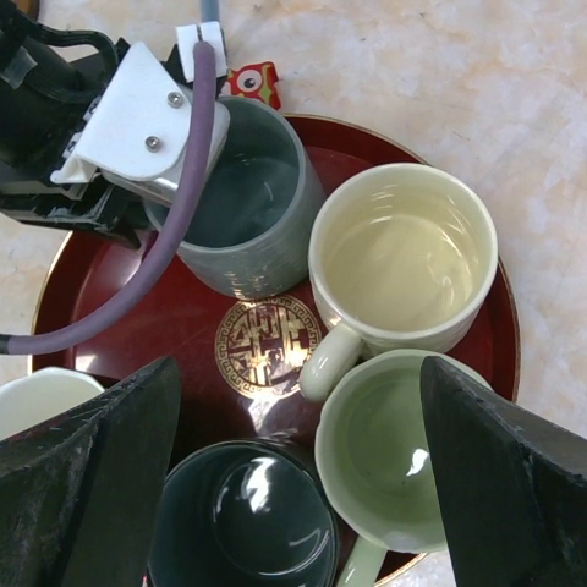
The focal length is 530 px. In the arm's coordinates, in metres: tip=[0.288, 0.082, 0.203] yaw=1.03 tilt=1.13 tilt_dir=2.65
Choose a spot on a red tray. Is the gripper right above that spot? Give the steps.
Red tray: pixel (239, 343)
Going straight down, the gripper lands at: (326, 396)
Error right in the picture ≈ -0.063 m
Error up in the picture ≈ 0.041 m
Picture right, in the arm's axes = (cos(yaw), sin(yaw)) = (cos(1.03), sin(1.03)) = (0.515, 0.857)
Picture up, in the arm's axes = (-sin(yaw), cos(yaw)) = (-0.857, 0.515)
Move = error right * picture right + error up * picture up = -0.063 * (0.515, 0.857) + 0.041 * (-0.857, 0.515) = (-0.068, -0.033) m
Target = tip + move = (0.288, 0.082) + (-0.068, -0.033) = (0.220, 0.049) m
Distance to move = sqrt((-0.068)^2 + (-0.033)^2) = 0.076 m
Lined up (within 0.02 m)? 0.076 >= 0.02, so no
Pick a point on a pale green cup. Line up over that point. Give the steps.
Pale green cup: pixel (372, 445)
Going straight down, the gripper lands at: (326, 396)
Error right in the picture ≈ 0.021 m
Error up in the picture ≈ -0.022 m
Picture right, in the arm's axes = (cos(yaw), sin(yaw)) = (cos(1.03), sin(1.03)) = (0.515, 0.857)
Picture up, in the arm's axes = (-sin(yaw), cos(yaw)) = (-0.857, 0.515)
Move = error right * picture right + error up * picture up = 0.021 * (0.515, 0.857) + (-0.022) * (-0.857, 0.515) = (0.030, 0.007) m
Target = tip + move = (0.288, 0.082) + (0.030, 0.007) = (0.318, 0.089) m
Distance to move = sqrt(0.030^2 + 0.007^2) = 0.031 m
Already lined up (within 0.02 m)? 0.031 >= 0.02, so no
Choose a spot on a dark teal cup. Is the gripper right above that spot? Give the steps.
Dark teal cup: pixel (246, 526)
Going straight down, the gripper lands at: (326, 396)
Error right in the picture ≈ -0.053 m
Error up in the picture ≈ -0.068 m
Picture right, in the arm's axes = (cos(yaw), sin(yaw)) = (cos(1.03), sin(1.03)) = (0.515, 0.857)
Picture up, in the arm's axes = (-sin(yaw), cos(yaw)) = (-0.857, 0.515)
Move = error right * picture right + error up * picture up = -0.053 * (0.515, 0.857) + (-0.068) * (-0.857, 0.515) = (0.031, -0.080) m
Target = tip + move = (0.288, 0.082) + (0.031, -0.080) = (0.319, 0.002) m
Distance to move = sqrt(0.031^2 + (-0.080)^2) = 0.086 m
Lined up (within 0.02 m)? 0.086 >= 0.02, so no
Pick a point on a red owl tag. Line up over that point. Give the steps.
Red owl tag: pixel (253, 80)
Going straight down, the gripper lands at: (326, 396)
Error right in the picture ≈ -0.054 m
Error up in the picture ≈ 0.223 m
Picture right, in the arm's axes = (cos(yaw), sin(yaw)) = (cos(1.03), sin(1.03)) = (0.515, 0.857)
Picture up, in the arm's axes = (-sin(yaw), cos(yaw)) = (-0.857, 0.515)
Move = error right * picture right + error up * picture up = -0.054 * (0.515, 0.857) + 0.223 * (-0.857, 0.515) = (-0.219, 0.069) m
Target = tip + move = (0.288, 0.082) + (-0.219, 0.069) = (0.069, 0.151) m
Distance to move = sqrt((-0.219)^2 + 0.069^2) = 0.230 m
Already lined up (within 0.02 m)? 0.230 >= 0.02, so no
